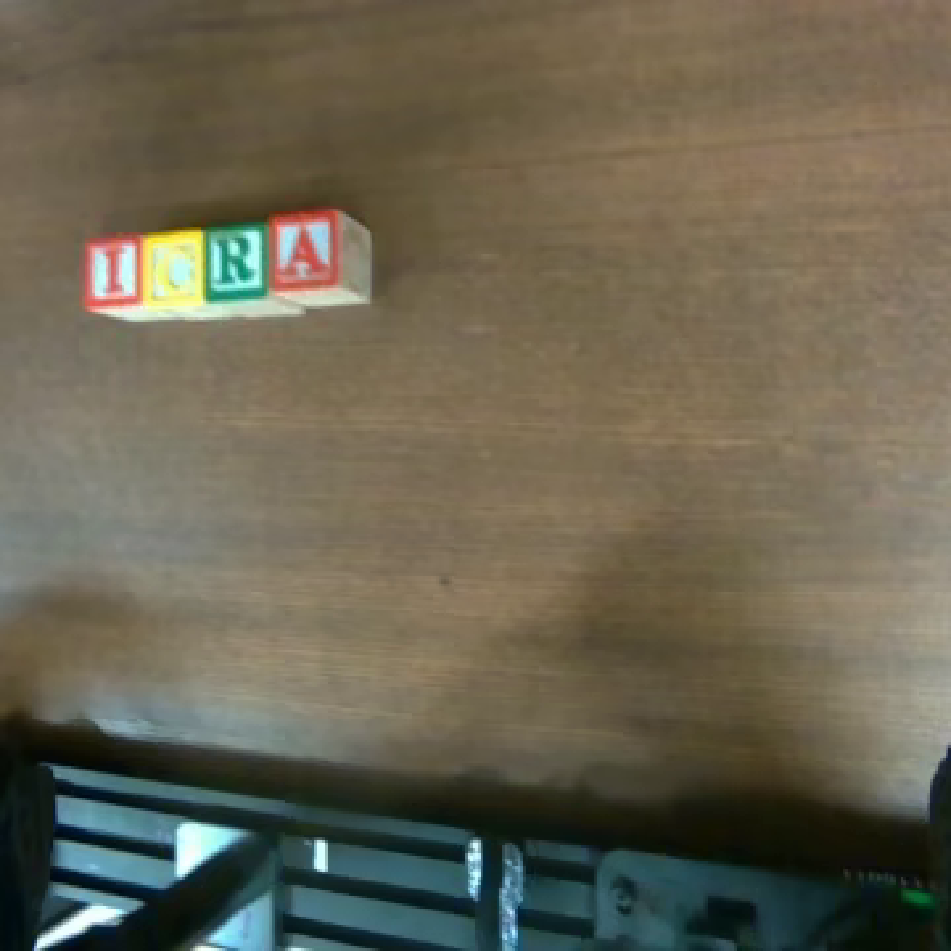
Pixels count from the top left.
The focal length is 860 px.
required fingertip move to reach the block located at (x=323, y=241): left: 4.9 cm / up: 1.6 cm / forward: 26.2 cm
